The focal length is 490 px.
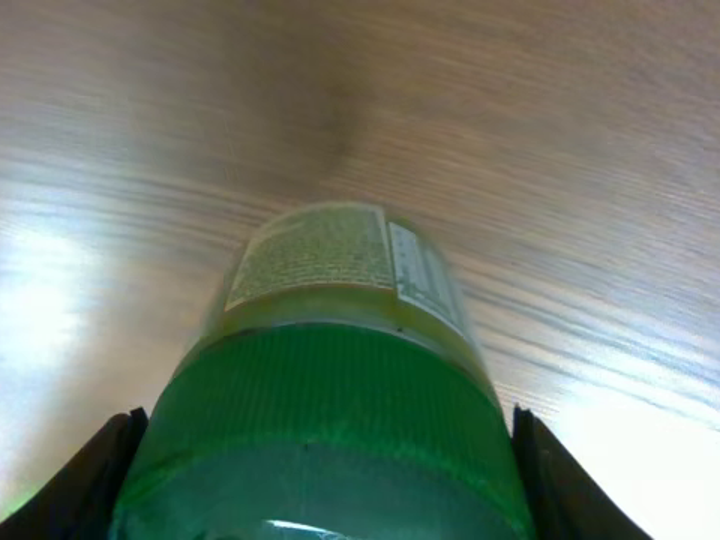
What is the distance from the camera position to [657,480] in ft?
0.751

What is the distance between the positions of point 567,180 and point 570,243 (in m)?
0.024

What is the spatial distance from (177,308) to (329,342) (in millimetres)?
174

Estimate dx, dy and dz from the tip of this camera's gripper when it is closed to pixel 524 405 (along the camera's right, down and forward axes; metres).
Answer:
(0.081, 0.025, 0.128)

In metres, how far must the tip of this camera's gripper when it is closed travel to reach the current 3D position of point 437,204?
0.118

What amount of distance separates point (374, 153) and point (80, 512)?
15.0cm

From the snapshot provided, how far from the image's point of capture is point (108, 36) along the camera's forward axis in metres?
0.178

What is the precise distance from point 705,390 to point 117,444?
0.220m

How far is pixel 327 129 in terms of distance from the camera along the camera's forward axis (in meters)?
0.182

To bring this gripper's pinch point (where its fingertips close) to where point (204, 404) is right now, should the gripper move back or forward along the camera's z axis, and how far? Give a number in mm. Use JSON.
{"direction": "back", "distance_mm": 24}

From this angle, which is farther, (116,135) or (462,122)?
(116,135)

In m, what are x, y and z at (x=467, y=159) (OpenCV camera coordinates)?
(0.038, -0.040, 0.180)

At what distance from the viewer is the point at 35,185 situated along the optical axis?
211mm

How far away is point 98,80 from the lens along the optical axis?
7.32 inches

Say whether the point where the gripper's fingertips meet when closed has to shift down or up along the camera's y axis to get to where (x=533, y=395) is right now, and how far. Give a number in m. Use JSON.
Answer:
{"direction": "down", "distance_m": 0.020}

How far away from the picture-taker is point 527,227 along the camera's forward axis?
0.616ft

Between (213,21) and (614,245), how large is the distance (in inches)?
6.58

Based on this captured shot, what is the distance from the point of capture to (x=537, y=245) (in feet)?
0.623

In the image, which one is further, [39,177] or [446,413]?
[39,177]

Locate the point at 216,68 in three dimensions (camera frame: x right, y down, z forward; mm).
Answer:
(-54, -76, 178)

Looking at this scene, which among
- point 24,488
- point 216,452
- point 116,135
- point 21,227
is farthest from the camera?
point 24,488

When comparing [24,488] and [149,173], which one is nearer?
[149,173]

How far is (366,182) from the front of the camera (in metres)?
0.189

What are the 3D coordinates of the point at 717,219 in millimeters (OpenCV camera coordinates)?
(122, -17, 177)

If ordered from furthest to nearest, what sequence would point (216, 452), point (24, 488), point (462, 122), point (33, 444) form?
point (24, 488) > point (33, 444) > point (462, 122) > point (216, 452)

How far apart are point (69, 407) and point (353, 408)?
0.897 feet

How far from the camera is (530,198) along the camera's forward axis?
0.183 meters
